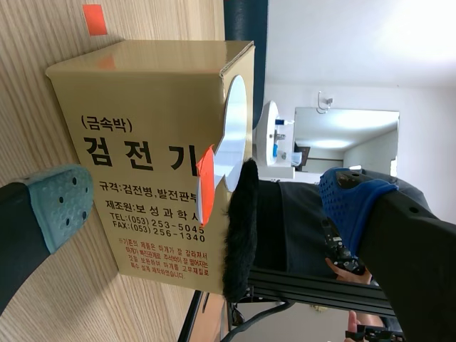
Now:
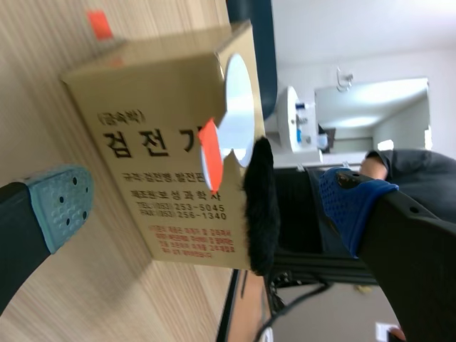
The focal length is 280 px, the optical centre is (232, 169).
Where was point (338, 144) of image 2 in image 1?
[311, 163]
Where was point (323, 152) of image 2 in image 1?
[296, 170]
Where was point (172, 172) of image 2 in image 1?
[154, 188]
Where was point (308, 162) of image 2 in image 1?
[280, 178]
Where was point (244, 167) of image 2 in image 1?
[230, 192]
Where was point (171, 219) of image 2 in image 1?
[145, 235]
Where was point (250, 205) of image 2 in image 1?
[232, 231]
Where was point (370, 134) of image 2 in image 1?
[341, 157]
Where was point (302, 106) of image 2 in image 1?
[281, 122]
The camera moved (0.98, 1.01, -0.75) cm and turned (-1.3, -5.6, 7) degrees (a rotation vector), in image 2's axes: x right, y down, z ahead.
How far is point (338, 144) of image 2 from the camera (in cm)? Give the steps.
Match in image 1: (311, 163)
Lens distortion: small
With the camera's turn undone = (311, 163) rotated by (1.3, 5.6, -7) degrees = (340, 145)
Shift in x = 340 - 338 = 2 px, too small to triangulate
Depth ≈ 317.7 cm
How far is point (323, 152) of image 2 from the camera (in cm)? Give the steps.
Match in image 1: (296, 170)
Lens distortion: small
With the camera's turn undone = (296, 170) rotated by (1.3, 5.6, -7) degrees = (325, 154)
Shift in x = 325 - 323 = 2 px, too small to triangulate
Depth ≈ 285.8 cm
